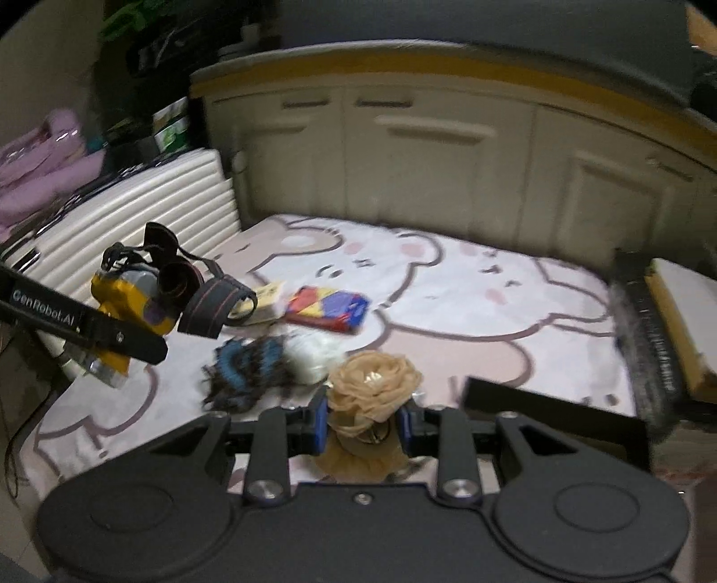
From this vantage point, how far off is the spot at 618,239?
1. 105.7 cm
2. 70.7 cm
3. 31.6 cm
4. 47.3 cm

4

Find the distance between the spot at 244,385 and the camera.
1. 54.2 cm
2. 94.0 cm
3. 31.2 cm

3

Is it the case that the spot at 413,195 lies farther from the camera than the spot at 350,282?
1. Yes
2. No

1

